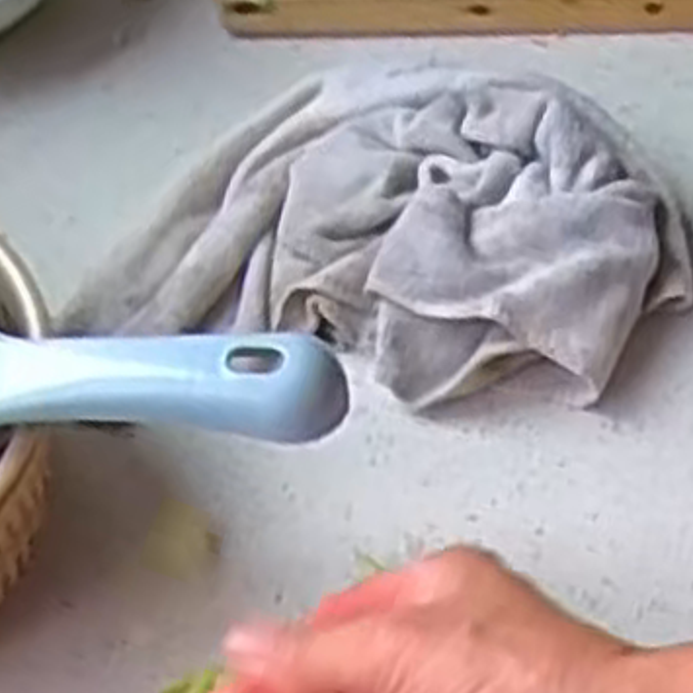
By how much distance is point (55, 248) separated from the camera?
2.105 feet

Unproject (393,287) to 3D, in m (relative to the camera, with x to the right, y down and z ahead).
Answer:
(0.019, -0.022, 0.559)

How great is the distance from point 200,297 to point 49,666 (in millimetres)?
168

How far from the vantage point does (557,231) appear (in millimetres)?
562

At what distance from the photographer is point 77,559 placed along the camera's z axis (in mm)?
524

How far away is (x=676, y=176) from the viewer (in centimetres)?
63.2

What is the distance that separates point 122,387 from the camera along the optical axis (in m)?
0.44

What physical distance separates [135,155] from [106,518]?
0.674 feet

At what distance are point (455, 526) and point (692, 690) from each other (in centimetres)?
19.6

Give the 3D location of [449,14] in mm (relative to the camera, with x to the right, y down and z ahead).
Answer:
(51, -159, 700)

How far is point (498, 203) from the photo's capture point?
0.58m

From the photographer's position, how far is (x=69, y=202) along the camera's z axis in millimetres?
655

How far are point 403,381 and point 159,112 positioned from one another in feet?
0.70

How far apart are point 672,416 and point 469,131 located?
15.1 cm

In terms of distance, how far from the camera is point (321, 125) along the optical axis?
2.066 ft

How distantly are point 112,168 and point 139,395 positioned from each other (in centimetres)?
25.2

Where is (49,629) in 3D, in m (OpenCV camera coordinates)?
(-0.106, 0.102, 0.510)

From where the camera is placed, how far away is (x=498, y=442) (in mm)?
551
